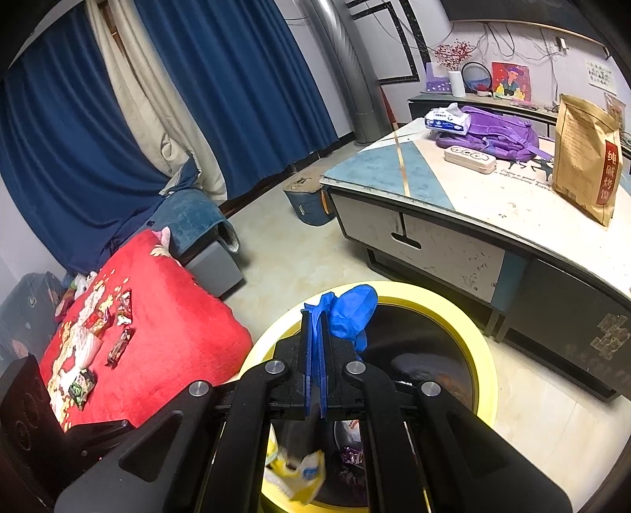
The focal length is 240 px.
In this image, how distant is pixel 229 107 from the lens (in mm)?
1504

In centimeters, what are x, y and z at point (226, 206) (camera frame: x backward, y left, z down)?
(-192.6, 73.2, -44.2)

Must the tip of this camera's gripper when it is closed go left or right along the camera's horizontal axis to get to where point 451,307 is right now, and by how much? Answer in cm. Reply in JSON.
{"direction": "right", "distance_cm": 14.1}

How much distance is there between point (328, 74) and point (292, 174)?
3.533 ft

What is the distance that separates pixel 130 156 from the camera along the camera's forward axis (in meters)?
1.23

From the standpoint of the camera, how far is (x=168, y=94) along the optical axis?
1197mm

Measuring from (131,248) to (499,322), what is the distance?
3.581ft

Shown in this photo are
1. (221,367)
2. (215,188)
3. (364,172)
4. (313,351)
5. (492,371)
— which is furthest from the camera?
(215,188)

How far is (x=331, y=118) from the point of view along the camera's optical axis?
2.02m

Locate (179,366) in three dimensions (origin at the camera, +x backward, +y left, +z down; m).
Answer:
(-0.216, 0.146, 0.117)

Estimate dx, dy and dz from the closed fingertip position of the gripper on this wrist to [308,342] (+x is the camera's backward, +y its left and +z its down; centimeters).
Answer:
(3.5, 0.3, -0.3)

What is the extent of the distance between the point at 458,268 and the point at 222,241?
98.2 cm

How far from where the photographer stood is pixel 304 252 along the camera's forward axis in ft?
4.08

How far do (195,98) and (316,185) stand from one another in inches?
47.35

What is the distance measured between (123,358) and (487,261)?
2.279 ft

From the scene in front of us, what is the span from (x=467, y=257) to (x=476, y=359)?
0.39 metres

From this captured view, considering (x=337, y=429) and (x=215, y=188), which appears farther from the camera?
(x=215, y=188)

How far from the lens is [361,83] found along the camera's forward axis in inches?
64.81

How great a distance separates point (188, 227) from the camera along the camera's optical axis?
37.54 inches

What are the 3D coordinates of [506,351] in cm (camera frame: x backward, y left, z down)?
(-51.3, -57.7, 27.5)

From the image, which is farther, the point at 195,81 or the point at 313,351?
the point at 195,81

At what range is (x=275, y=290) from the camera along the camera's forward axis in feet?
3.67

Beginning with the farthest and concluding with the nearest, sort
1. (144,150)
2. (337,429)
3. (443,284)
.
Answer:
(144,150)
(443,284)
(337,429)

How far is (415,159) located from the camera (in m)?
0.66

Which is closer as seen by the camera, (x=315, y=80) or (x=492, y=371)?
(x=492, y=371)

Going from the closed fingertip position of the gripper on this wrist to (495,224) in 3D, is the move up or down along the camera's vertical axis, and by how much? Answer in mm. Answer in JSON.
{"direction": "up", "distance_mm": 103}

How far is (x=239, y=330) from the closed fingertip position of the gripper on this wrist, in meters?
0.17
